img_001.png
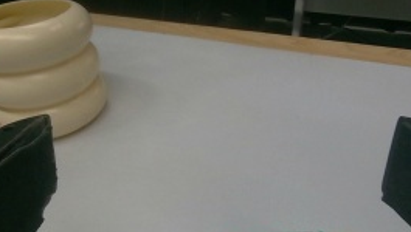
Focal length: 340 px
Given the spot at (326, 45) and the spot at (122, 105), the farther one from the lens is the spot at (326, 45).
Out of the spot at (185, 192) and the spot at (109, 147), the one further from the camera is the spot at (109, 147).
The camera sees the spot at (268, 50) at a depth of 41.7 centimetres.
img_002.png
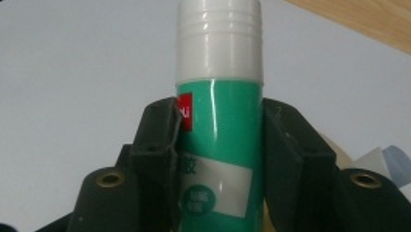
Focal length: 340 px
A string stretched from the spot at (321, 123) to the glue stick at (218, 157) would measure 17.9 centimetres.
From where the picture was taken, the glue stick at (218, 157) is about 7.8 centimetres away.
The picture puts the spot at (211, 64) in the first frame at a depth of 39.0 centimetres.
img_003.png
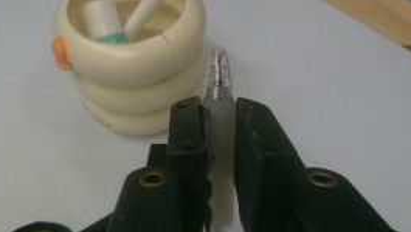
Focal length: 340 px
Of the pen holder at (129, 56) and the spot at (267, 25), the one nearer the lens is the pen holder at (129, 56).
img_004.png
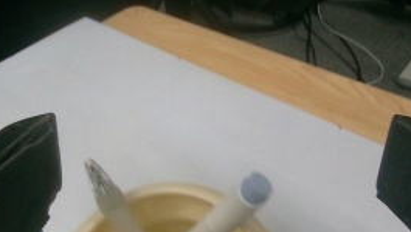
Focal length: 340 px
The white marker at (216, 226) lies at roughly 13.9 centimetres from the camera.
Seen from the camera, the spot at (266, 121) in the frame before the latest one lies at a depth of 8.4 centimetres.
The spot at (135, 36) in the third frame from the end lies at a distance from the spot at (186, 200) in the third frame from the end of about 26.5 centimetres.
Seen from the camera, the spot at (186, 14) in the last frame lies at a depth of 155.7 centimetres.
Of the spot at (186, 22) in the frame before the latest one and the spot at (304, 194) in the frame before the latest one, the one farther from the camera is the spot at (186, 22) in the frame before the latest one.
